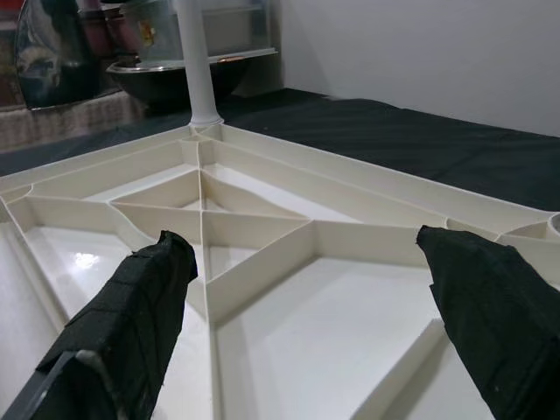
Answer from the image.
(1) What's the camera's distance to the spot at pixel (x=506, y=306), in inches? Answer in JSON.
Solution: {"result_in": 2.7}
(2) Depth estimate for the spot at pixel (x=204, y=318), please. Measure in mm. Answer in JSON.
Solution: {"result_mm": 222}
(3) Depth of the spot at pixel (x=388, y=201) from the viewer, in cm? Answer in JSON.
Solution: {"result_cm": 30.1}
